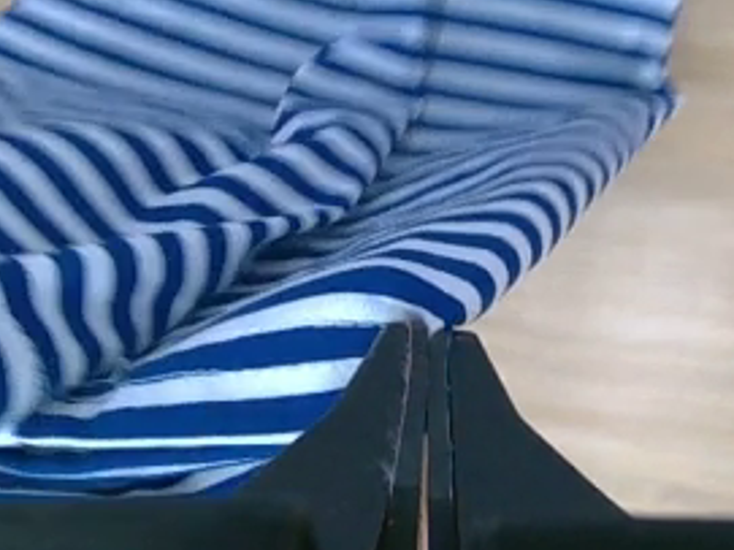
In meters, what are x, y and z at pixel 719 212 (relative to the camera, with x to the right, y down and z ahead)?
(0.088, -0.016, 0.258)

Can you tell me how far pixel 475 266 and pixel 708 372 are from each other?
0.12 metres

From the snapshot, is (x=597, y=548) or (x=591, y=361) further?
(x=591, y=361)

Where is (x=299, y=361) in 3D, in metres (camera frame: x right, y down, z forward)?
(-0.010, 0.013, 0.166)

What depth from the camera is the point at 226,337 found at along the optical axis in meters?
0.17

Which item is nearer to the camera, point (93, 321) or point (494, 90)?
point (93, 321)

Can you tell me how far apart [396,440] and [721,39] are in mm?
182

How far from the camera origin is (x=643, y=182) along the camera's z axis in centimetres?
26.3

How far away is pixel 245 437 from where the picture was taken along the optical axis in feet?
0.56

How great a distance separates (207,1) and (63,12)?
0.125 feet

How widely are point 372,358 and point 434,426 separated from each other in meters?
0.03

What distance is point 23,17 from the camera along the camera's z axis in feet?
0.91

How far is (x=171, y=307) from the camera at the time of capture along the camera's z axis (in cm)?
19.0

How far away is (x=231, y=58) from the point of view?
27.2cm

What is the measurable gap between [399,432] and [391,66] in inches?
6.80

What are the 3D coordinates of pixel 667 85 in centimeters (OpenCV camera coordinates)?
(7.3, -4.6, 25.2)

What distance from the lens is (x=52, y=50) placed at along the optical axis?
273mm

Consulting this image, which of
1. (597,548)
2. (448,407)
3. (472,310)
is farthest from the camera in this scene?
(472,310)

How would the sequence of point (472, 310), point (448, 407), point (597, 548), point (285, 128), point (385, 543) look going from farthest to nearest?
point (285, 128) → point (472, 310) → point (448, 407) → point (385, 543) → point (597, 548)

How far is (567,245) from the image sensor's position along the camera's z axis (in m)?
0.28

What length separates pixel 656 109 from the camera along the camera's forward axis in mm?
248
